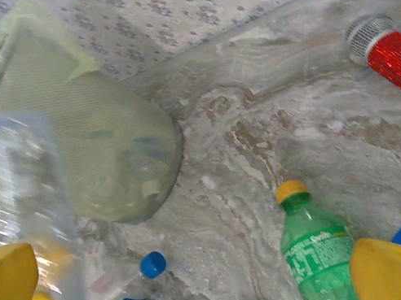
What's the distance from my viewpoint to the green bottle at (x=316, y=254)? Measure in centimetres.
25 centimetres

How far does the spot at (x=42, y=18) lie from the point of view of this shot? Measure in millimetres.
372 millimetres

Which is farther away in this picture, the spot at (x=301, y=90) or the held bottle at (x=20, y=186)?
the spot at (x=301, y=90)

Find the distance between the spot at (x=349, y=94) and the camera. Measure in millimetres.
346 millimetres

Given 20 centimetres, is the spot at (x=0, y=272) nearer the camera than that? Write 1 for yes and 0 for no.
1

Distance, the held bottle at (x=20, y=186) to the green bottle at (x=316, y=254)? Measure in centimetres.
21 centimetres

